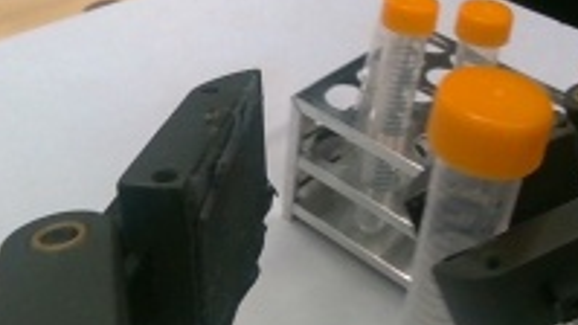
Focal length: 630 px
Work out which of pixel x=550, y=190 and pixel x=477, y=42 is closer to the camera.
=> pixel x=550, y=190
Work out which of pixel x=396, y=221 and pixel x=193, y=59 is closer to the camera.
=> pixel x=396, y=221
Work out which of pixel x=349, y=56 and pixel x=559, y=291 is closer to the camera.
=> pixel x=559, y=291
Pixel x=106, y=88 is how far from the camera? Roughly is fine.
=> 0.39 m
